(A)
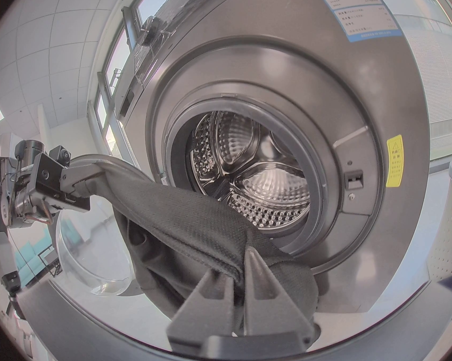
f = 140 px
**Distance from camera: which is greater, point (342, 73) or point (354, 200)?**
point (354, 200)

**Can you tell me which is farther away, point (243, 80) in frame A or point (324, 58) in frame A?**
point (243, 80) in frame A

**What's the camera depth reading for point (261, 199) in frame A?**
around 53.9 cm

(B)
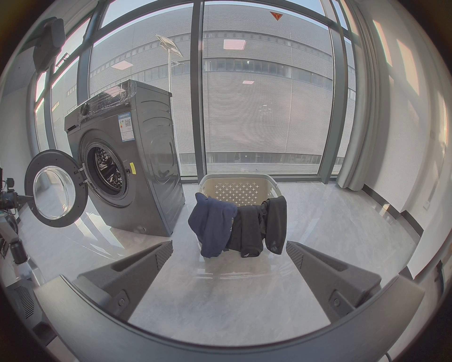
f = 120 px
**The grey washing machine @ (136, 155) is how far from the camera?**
around 42.9 cm

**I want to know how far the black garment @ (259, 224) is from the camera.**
around 48.2 cm

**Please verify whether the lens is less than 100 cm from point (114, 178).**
yes

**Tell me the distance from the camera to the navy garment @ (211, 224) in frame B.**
around 47.3 cm

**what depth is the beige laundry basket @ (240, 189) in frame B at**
around 73.0 cm

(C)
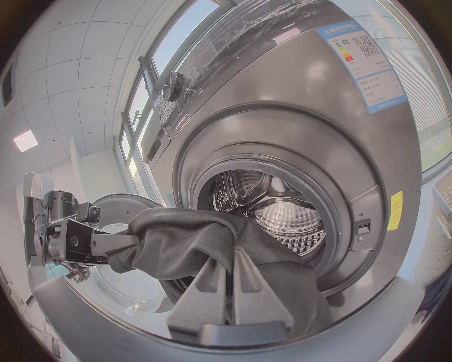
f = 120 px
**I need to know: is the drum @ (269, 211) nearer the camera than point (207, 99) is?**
no

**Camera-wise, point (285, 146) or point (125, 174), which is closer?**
point (285, 146)

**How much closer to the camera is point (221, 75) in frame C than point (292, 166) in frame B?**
121.5 cm

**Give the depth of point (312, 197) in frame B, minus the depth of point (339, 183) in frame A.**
92.9 cm

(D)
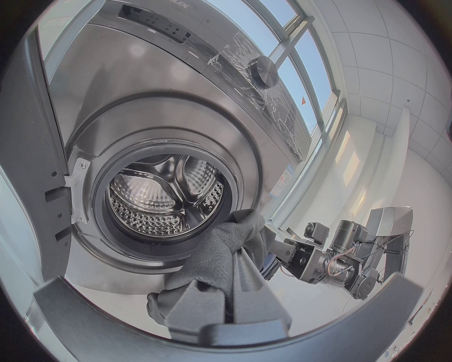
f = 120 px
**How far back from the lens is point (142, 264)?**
around 25.2 cm

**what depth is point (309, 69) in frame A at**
around 9.4 cm

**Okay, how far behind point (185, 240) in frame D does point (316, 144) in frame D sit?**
around 151.6 cm

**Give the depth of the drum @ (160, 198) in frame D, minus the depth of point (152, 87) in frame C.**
-78.6 cm

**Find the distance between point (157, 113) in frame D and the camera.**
around 14.6 cm

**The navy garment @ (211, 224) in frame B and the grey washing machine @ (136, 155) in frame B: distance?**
around 41.9 cm

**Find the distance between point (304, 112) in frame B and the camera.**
around 104.6 cm

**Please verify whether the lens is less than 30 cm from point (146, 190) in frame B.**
no

